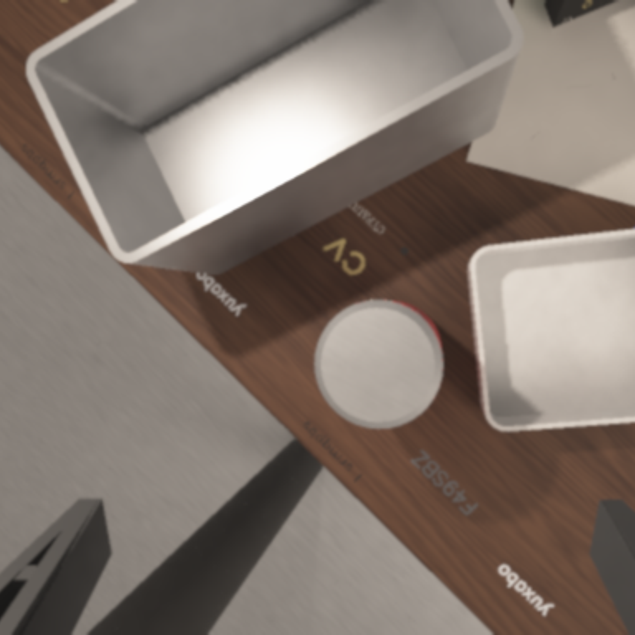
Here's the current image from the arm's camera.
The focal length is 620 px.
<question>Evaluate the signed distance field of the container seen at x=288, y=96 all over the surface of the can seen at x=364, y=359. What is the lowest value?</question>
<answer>Around 7.0 centimetres.</answer>
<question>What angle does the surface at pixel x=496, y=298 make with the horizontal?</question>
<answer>Around 0 deg.</answer>
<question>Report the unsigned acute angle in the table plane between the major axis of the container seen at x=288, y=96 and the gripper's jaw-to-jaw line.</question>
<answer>Around 27 deg.</answer>
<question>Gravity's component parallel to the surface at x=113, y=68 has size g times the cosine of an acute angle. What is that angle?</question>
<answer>Around 0 deg.</answer>
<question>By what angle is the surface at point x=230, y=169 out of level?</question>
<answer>Around 0 deg.</answer>
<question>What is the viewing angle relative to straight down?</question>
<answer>Around 11 deg.</answer>
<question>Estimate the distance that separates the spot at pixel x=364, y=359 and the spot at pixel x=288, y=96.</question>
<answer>Around 22.0 centimetres.</answer>
